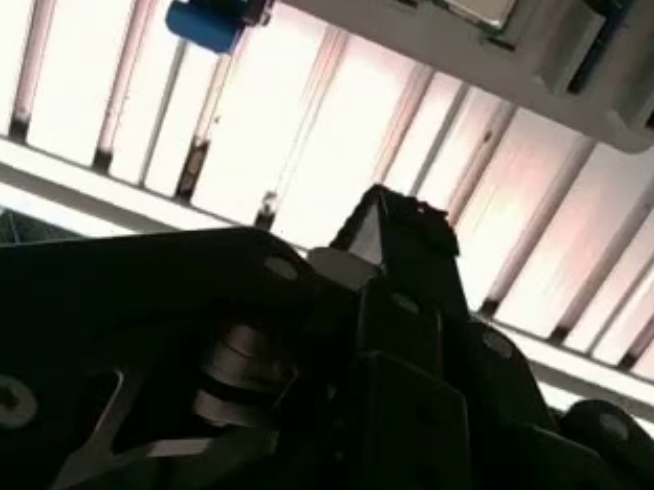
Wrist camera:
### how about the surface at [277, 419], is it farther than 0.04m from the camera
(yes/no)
Yes

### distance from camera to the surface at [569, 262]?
0.398m

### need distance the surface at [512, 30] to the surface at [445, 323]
0.231m

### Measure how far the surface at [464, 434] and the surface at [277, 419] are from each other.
0.028m

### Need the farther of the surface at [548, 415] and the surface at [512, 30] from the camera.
The surface at [512, 30]

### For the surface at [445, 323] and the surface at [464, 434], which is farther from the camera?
The surface at [445, 323]

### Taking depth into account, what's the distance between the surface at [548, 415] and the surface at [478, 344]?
0.015m

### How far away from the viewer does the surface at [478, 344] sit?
0.124m

